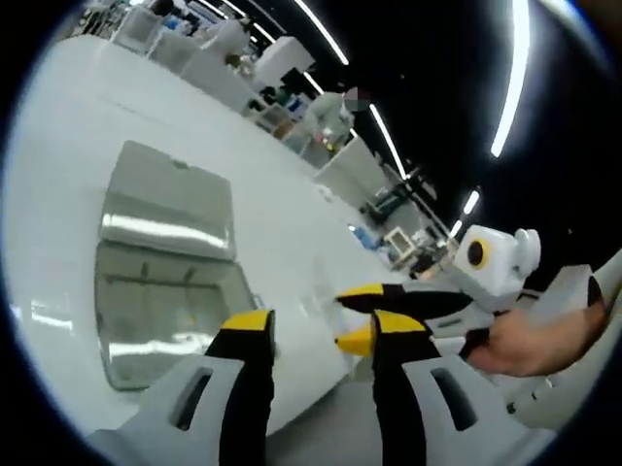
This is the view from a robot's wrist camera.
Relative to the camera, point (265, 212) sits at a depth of 47.2 cm.
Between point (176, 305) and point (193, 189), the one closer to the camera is point (176, 305).
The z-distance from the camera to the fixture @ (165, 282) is 16.8 cm.
